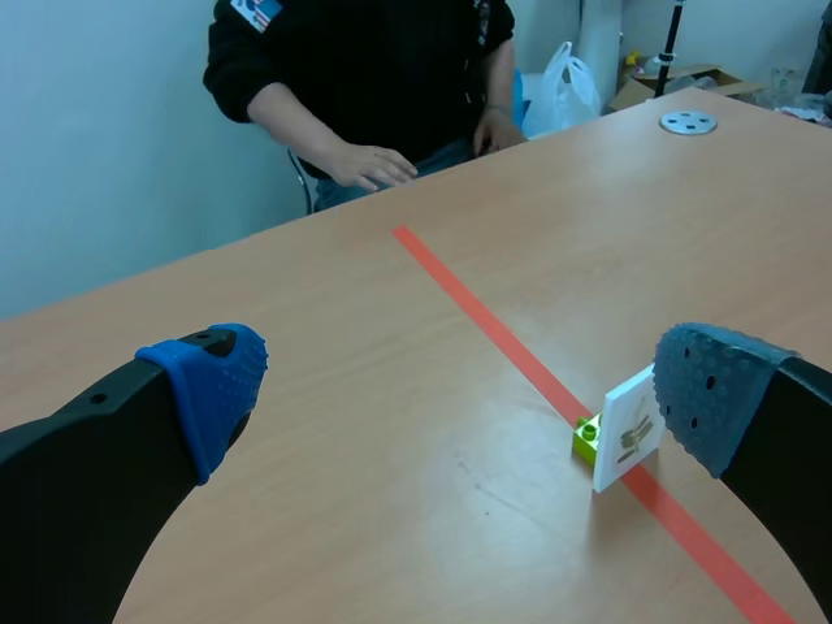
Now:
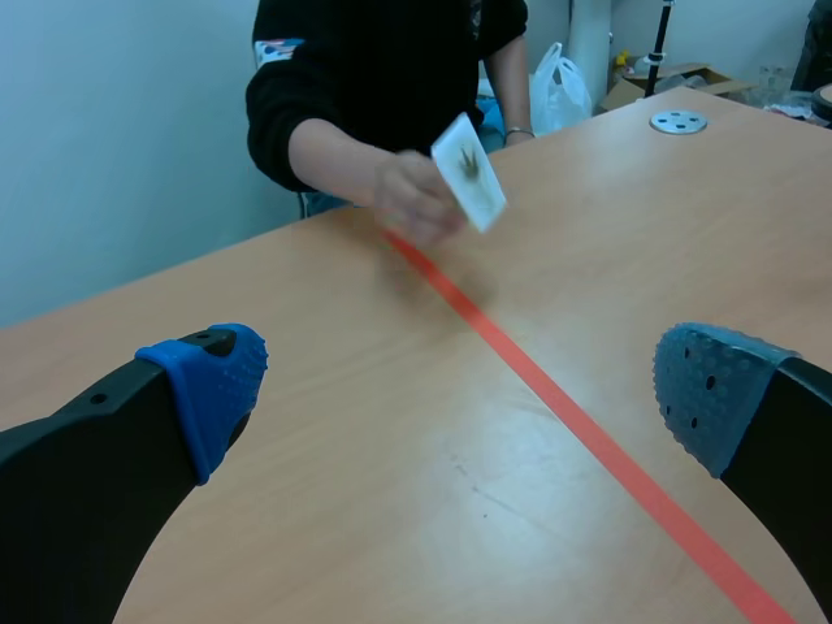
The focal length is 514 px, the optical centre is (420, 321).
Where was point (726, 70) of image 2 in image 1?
[736, 72]
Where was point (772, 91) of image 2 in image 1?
[783, 93]
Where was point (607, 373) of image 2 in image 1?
[612, 373]
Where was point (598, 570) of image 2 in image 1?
[599, 569]
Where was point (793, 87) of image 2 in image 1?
[805, 90]
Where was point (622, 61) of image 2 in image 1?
[632, 61]
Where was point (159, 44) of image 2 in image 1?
[168, 38]
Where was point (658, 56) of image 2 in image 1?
[669, 56]
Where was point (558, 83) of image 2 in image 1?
[567, 82]
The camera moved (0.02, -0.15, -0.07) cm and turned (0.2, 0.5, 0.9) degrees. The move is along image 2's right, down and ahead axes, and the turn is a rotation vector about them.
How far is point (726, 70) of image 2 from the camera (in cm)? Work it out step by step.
In image 1: (736, 72)
Lens distortion: small
With the camera's turn undone = (736, 72) rotated by (-0.2, -0.5, -0.9) degrees = (725, 71)
Shift in x = 725 − 726 = -1 px, too small to triangulate
Depth ≈ 239.4 cm
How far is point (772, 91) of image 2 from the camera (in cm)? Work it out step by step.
In image 1: (783, 93)
Lens distortion: small
With the camera's turn undone = (783, 93) rotated by (-0.2, -0.5, -0.9) degrees = (772, 91)
Shift in x = 772 − 772 = 0 px, too small to triangulate
Depth ≈ 238.5 cm
